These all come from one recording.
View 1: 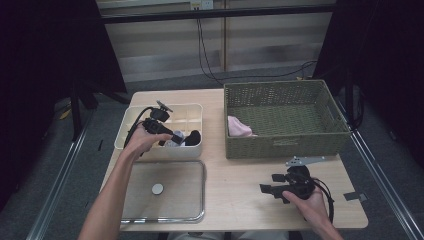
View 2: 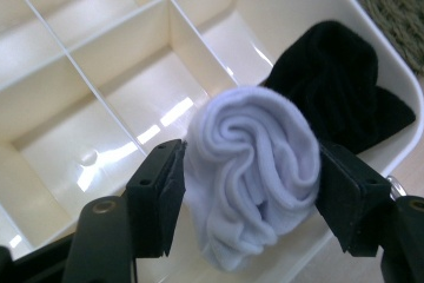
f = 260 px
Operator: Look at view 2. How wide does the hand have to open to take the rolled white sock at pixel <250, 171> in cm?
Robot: ~5.5 centimetres.
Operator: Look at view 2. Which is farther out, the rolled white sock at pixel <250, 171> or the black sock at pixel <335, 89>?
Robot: The black sock.
